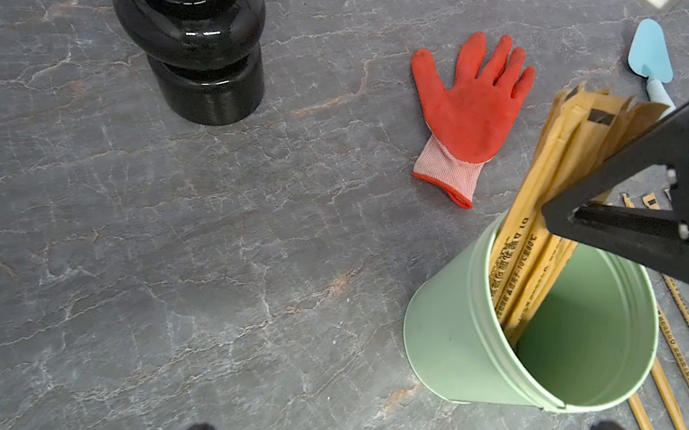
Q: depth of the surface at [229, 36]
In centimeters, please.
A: 29.9 centimeters
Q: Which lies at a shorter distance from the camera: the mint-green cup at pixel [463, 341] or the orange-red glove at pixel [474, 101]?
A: The mint-green cup
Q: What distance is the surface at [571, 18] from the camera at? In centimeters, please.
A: 51.0 centimeters
